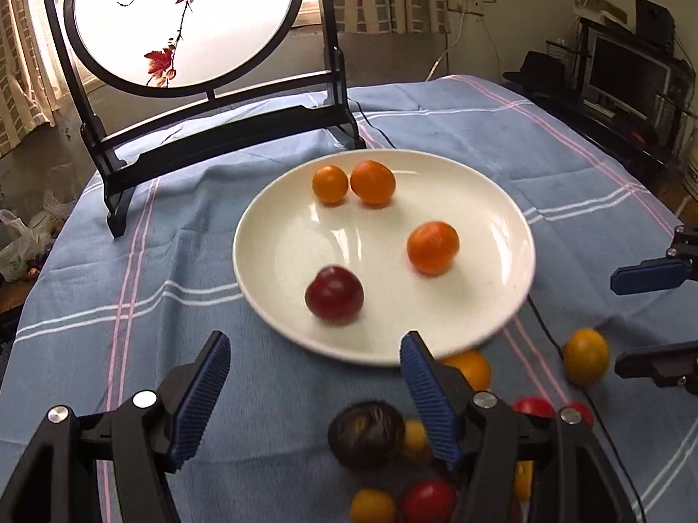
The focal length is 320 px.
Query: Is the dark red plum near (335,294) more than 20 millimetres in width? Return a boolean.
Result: True
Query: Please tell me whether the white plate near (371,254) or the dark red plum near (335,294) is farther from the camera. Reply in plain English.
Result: Of the white plate near (371,254) and the dark red plum near (335,294), the more remote from the camera is the white plate.
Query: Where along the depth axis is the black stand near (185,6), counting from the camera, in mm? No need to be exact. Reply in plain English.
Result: The black stand near (185,6) lies at roughly 265 millimetres from the camera.
